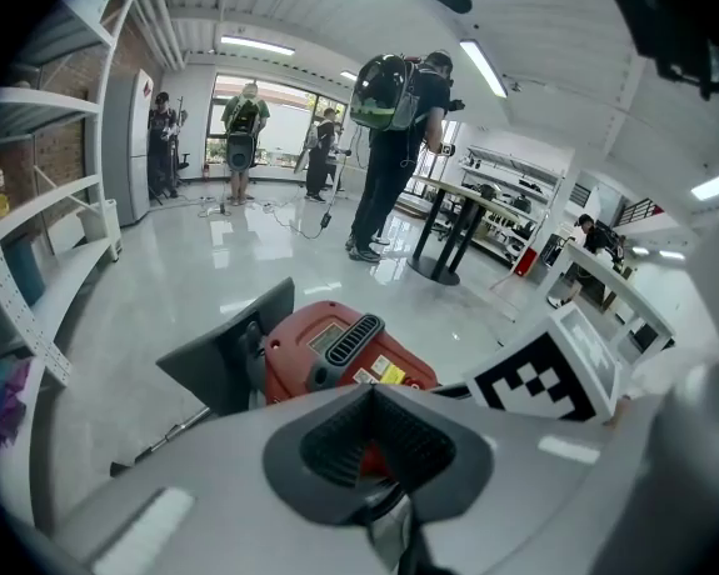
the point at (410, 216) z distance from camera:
406.4 centimetres
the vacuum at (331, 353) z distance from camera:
21.1 centimetres
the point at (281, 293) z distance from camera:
35.7 centimetres
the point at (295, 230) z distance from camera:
176.3 centimetres
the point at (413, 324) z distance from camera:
100.2 centimetres
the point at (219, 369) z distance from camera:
25.2 centimetres
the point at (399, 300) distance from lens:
116.5 centimetres
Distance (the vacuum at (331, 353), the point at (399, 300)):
99.5 centimetres
